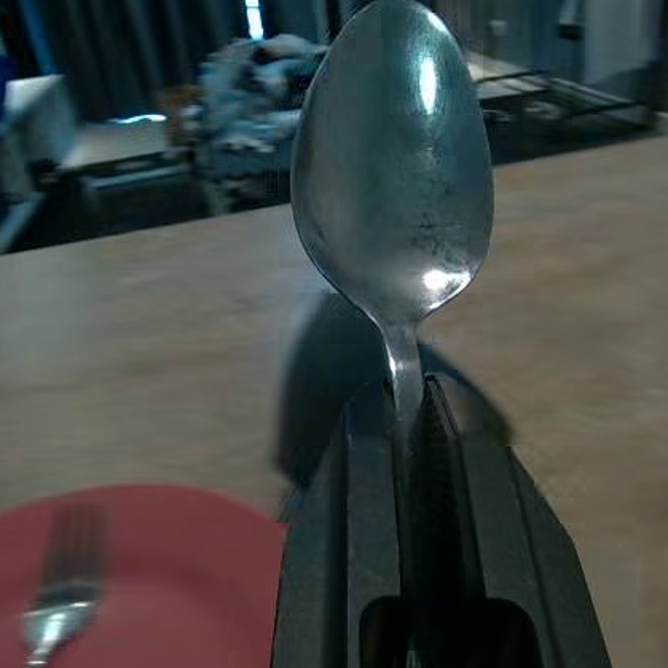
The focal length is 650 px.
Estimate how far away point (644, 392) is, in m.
0.272
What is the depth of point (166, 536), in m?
0.221
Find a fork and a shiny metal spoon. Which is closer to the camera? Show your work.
Fork: pixel (62, 606), depth ≈ 20.7 cm
Shiny metal spoon: pixel (391, 176), depth ≈ 12.5 cm
Compare the depths: 12.5 < 20.7
Closer to the camera: shiny metal spoon
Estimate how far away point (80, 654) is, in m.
0.195
